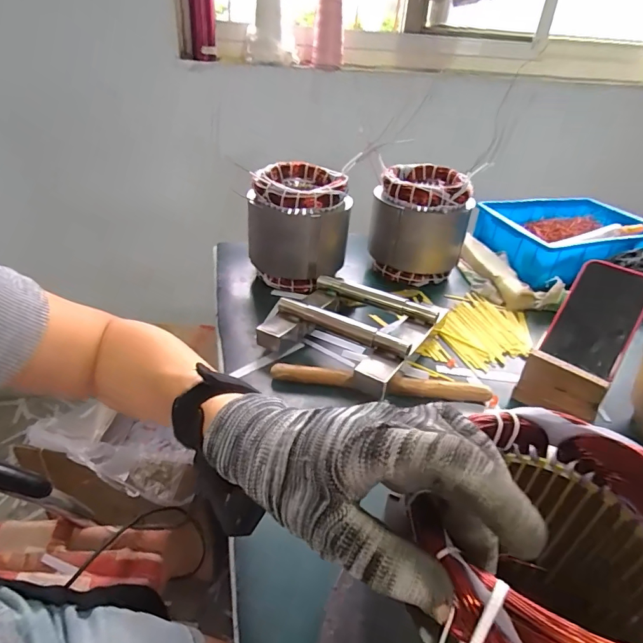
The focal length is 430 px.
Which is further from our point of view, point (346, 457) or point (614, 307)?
point (614, 307)

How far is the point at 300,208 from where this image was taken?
23.07 inches

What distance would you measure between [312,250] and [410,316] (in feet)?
0.641

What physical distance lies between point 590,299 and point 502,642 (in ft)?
1.784

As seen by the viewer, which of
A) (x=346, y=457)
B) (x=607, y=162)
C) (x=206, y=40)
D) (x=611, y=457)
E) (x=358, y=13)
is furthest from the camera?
(x=607, y=162)

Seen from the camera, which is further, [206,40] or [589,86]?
[589,86]

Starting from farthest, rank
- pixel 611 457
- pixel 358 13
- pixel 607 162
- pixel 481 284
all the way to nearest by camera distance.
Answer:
pixel 607 162
pixel 358 13
pixel 481 284
pixel 611 457

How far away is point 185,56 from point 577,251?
0.939 metres

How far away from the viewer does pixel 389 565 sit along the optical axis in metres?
0.177

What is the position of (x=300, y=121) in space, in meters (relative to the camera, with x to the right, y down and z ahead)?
(-0.053, -0.510, 1.075)

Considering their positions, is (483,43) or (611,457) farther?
(483,43)

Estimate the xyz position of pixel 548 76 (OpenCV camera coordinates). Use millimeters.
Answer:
(656, -710, 1236)

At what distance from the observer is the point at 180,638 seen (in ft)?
1.508

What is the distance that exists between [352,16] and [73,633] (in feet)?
5.012

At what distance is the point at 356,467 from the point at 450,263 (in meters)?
0.585

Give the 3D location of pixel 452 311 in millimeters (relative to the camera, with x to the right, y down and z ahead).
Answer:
(200, -15, 658)

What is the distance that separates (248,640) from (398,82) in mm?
1237

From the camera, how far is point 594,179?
5.089 ft

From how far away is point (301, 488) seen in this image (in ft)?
0.639

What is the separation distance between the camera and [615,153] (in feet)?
4.731

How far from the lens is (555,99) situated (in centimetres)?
130.0

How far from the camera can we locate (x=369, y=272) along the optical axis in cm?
74.5

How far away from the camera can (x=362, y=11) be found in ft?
4.039
